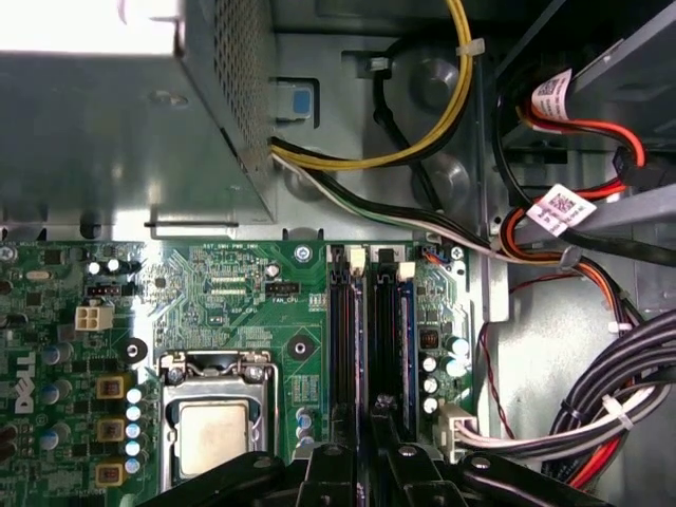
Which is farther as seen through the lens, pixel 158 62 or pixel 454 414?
pixel 454 414

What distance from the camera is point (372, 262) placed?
0.632ft

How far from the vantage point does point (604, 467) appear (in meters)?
0.144

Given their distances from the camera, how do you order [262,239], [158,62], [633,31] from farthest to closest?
[262,239] → [633,31] → [158,62]

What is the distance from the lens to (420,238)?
0.200 m

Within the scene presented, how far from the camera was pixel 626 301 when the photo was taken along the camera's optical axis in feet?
0.545

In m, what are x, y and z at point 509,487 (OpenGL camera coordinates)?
(0.038, -0.050, -0.091)

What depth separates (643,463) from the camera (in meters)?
0.217

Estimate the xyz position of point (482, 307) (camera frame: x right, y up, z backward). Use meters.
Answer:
(0.072, -0.024, -0.207)

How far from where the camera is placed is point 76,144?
0.088m

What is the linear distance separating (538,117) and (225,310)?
0.496 ft

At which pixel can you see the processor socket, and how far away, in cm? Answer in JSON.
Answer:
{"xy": [214, 433], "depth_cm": 18.1}

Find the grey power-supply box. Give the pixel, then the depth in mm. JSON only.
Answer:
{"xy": [116, 117], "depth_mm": 74}

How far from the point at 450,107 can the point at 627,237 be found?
0.251ft

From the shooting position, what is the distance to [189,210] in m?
0.169

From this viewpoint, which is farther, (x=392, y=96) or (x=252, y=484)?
(x=392, y=96)

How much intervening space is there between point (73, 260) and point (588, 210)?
0.204 m

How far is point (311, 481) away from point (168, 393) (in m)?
0.115

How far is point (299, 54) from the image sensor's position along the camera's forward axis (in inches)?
8.38
